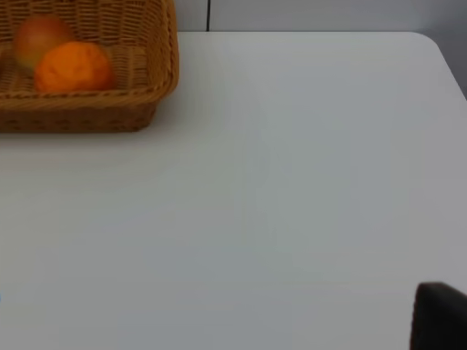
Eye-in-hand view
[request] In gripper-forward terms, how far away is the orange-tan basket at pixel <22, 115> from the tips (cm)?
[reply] 39.0 cm
